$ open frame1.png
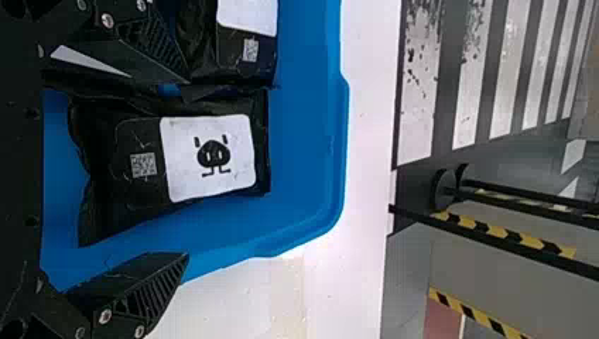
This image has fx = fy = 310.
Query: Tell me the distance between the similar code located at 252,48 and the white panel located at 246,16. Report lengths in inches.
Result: 0.8
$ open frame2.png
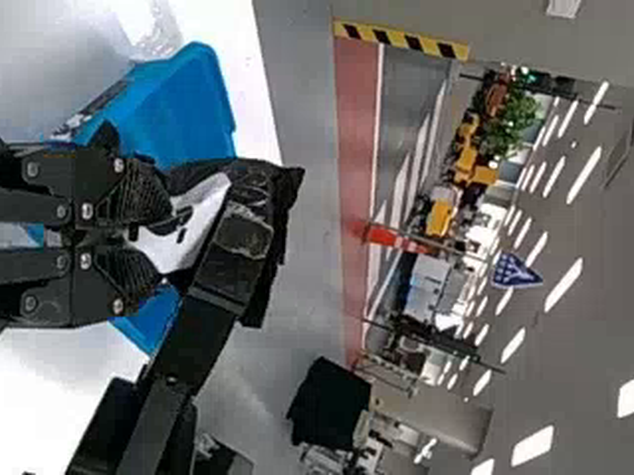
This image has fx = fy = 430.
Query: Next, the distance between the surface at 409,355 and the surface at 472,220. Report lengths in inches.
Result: 128.8
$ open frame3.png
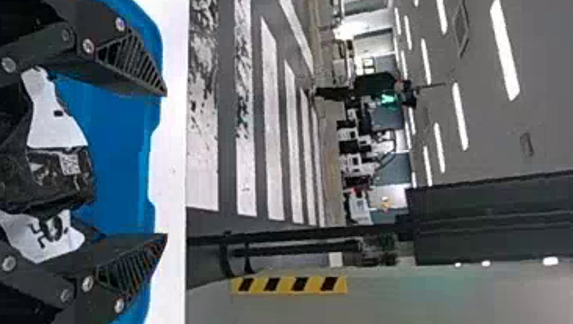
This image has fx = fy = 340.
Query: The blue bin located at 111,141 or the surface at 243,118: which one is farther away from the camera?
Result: surface at 243,118
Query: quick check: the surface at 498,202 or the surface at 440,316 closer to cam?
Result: surface at 498,202
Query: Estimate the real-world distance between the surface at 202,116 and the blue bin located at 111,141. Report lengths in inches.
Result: 75.6
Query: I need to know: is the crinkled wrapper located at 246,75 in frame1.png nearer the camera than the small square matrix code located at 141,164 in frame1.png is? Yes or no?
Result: No
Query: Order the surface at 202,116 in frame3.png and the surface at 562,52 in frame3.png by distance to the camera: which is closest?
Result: surface at 202,116 in frame3.png
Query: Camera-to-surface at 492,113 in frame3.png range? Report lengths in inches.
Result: 183.1
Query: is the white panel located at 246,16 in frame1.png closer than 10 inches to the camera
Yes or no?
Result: Yes
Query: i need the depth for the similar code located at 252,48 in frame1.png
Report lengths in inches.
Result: 8.3
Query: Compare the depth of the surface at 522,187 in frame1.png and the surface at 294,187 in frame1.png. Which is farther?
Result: surface at 522,187 in frame1.png
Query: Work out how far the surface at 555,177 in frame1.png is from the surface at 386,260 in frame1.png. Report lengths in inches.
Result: 181.6
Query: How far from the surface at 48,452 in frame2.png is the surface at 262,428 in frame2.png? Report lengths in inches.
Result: 146.5
